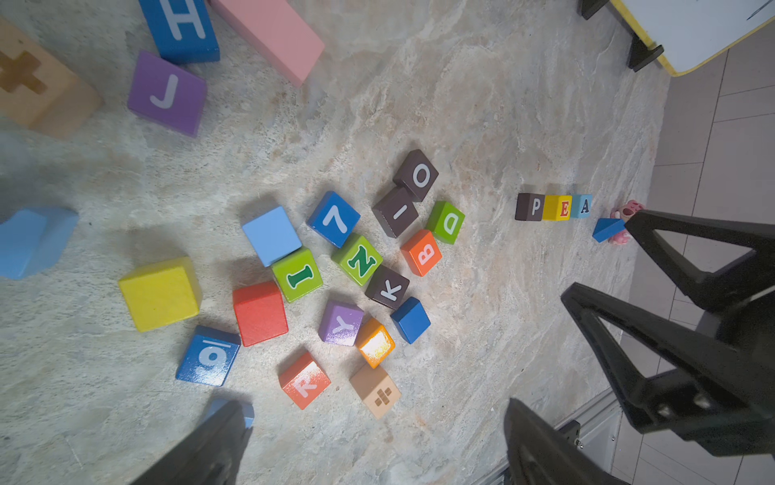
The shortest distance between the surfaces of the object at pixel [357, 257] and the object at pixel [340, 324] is 2 centimeters.
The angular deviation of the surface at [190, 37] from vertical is 89 degrees.
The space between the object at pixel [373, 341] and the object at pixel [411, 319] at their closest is 1 centimeter.
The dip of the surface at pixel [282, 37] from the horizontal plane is 1 degree.
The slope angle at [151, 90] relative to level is 2 degrees.
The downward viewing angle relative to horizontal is 58 degrees.
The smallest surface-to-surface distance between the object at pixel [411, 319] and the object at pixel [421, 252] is 2 centimeters.
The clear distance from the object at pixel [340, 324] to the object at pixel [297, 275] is 2 centimeters.
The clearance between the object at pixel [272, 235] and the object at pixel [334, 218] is 1 centimeter.
